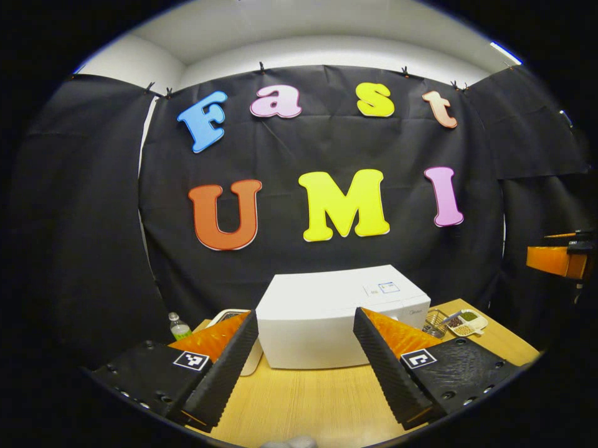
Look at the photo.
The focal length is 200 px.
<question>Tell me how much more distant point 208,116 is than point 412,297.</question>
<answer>331 mm</answer>
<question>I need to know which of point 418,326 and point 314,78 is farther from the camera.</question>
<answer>Point 314,78</answer>
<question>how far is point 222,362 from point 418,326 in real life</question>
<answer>443 mm</answer>
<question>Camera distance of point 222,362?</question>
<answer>68 mm</answer>
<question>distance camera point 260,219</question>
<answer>716 mm</answer>
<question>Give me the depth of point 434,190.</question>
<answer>670 mm</answer>
